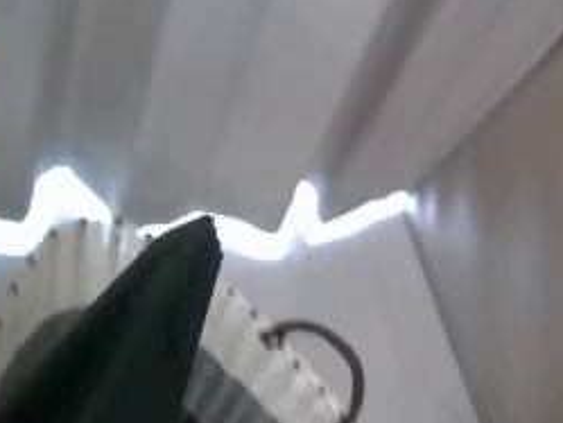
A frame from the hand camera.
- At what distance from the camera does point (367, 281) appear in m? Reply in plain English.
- Looks like 1.46 m.
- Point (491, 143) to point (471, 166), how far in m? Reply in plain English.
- roughly 0.07 m
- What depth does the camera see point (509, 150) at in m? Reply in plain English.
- 1.41 m or so.
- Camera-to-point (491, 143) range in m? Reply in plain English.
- Estimated at 1.45 m.
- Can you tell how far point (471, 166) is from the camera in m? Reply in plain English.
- About 1.50 m from the camera.
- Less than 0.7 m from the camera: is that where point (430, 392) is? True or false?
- False
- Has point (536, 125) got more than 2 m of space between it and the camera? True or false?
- False
